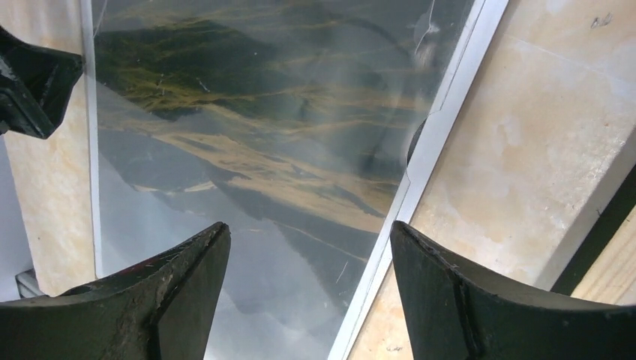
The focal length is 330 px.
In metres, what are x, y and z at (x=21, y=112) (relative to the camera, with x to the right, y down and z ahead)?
(-0.207, -0.049, 0.224)

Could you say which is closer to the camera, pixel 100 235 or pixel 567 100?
pixel 567 100

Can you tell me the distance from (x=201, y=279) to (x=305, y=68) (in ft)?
0.429

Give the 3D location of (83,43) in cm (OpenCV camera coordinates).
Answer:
(-20.3, -12.0, 27.7)

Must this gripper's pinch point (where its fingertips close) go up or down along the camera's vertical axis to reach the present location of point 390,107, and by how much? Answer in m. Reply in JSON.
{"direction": "up", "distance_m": 0.060}

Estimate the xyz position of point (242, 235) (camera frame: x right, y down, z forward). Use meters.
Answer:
(-0.059, 0.042, 0.252)

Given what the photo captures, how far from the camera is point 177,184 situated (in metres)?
0.270

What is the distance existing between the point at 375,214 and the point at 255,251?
105mm

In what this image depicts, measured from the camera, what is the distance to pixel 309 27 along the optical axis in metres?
0.180

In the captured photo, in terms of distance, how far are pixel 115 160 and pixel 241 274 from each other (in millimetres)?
164

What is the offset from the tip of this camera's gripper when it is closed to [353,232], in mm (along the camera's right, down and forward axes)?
(26, 11, 56)

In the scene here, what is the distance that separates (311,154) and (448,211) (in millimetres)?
87

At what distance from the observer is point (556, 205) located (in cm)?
15.4

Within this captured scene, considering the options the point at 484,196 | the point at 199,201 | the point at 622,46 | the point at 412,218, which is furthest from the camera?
the point at 199,201

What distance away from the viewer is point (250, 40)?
0.655 feet

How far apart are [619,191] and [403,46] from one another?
11.7 cm

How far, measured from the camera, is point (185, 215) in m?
0.277

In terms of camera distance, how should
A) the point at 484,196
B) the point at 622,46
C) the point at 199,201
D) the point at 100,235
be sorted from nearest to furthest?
the point at 622,46 < the point at 484,196 < the point at 199,201 < the point at 100,235

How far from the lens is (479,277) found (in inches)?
3.31

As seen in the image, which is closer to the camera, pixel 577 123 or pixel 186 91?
pixel 577 123

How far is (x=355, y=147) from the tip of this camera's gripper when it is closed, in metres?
0.062

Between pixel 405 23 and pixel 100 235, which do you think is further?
pixel 100 235

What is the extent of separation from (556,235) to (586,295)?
0.034 m

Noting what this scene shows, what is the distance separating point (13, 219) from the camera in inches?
19.15

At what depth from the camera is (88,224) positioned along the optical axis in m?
0.367

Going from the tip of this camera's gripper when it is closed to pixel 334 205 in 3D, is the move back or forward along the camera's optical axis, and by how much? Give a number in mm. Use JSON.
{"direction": "forward", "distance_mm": 57}

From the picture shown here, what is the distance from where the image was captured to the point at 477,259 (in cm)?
17.8
